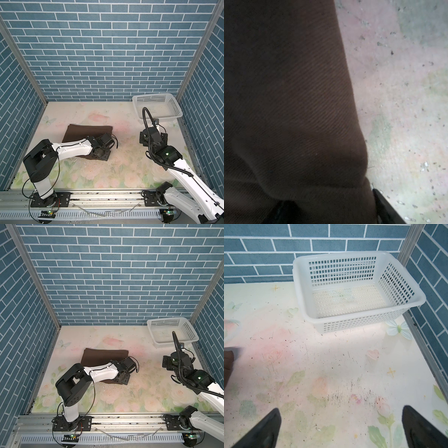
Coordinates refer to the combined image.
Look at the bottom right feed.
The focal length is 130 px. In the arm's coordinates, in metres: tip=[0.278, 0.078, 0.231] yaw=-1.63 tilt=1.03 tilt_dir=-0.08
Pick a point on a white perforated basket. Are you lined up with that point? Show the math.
White perforated basket: at (351, 319)
Going straight down, the gripper lands at: (335, 422)
Error right in the image ≈ 0.035 m
Error up in the image ≈ 0.200 m
Image right, in the arm's axes = (cos(yaw), sin(yaw)) = (cos(-1.63), sin(-1.63)) = (-0.059, -0.998)
Image up, in the arm's axes = (-sin(yaw), cos(yaw)) = (0.998, -0.059)
Move = error right × image right + error up × image up = 0.035 × (-0.059, -0.998) + 0.200 × (0.998, -0.059) = (0.198, -0.047) m
New position = tip + move = (0.278, 0.078) + (0.198, -0.047) = (0.476, 0.031) m
Distance to move = √(0.198² + (-0.047)²) = 0.204 m
Lined up (within 0.02 m)? 0.204 ≥ 0.02, so no
